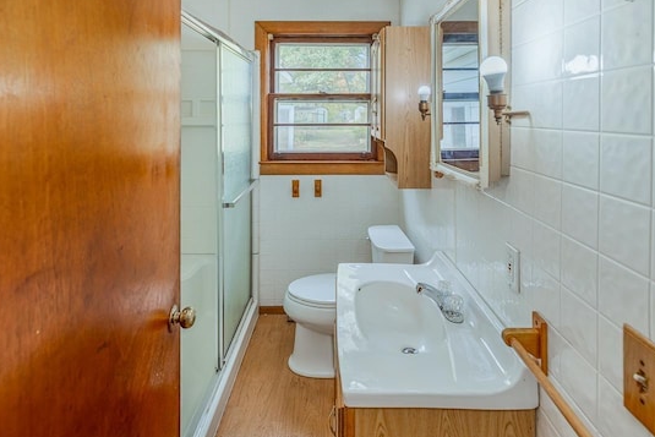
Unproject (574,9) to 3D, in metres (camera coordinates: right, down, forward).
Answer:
(0.49, -0.41, 1.00)

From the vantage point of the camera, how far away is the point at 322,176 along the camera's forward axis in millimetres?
3340

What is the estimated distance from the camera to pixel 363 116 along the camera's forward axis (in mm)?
3371

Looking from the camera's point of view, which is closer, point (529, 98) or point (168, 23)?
point (168, 23)

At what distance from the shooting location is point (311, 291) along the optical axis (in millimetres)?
2698

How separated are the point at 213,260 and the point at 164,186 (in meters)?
1.56

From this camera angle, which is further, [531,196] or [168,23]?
[531,196]

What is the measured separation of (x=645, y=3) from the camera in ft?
2.52

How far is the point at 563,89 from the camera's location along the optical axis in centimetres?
105

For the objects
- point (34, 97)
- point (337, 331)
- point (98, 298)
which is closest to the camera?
point (34, 97)

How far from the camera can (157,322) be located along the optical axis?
1.01 m

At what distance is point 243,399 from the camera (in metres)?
2.44

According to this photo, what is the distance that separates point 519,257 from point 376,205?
2.08 metres

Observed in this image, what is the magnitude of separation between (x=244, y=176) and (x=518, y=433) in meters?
2.21

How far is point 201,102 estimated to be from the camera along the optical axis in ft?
8.87

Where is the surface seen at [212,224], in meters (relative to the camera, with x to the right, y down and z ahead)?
(-0.58, 0.03, 2.53)

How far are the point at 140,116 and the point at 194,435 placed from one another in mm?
1499

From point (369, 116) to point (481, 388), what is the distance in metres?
2.40

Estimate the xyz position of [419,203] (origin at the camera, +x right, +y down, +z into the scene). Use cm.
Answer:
(48, -8, 266)

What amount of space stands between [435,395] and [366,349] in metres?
0.29

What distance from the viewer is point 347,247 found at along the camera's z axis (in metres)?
3.39

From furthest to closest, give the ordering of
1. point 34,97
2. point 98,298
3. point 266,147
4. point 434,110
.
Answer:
point 266,147 > point 434,110 > point 98,298 > point 34,97

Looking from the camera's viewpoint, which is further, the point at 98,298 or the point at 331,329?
the point at 331,329
